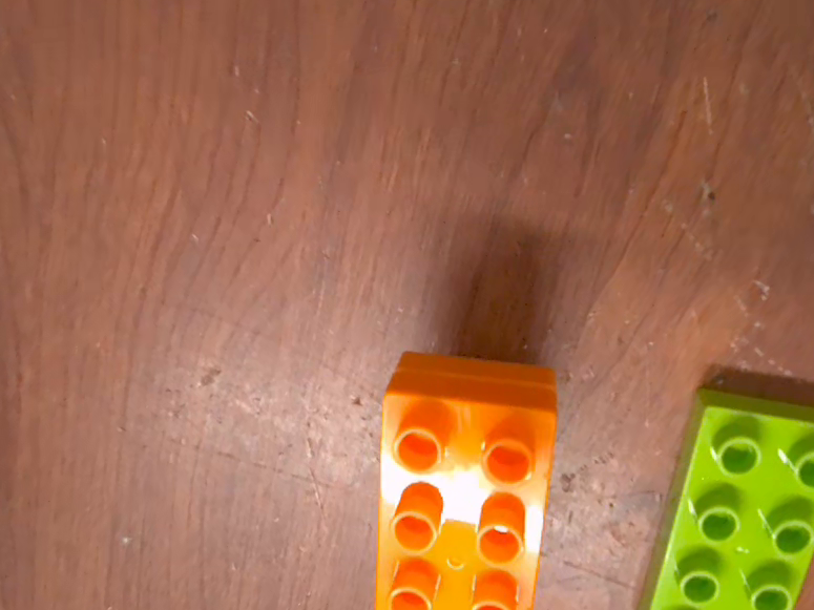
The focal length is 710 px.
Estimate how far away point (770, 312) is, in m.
0.152
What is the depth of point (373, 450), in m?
0.178
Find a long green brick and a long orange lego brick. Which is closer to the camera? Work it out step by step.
Long green brick: pixel (768, 455), depth ≈ 15.3 cm
Long orange lego brick: pixel (466, 437), depth ≈ 12.9 cm
Depths: 12.9 < 15.3
Closer to the camera: long orange lego brick
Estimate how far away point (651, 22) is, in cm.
13.7
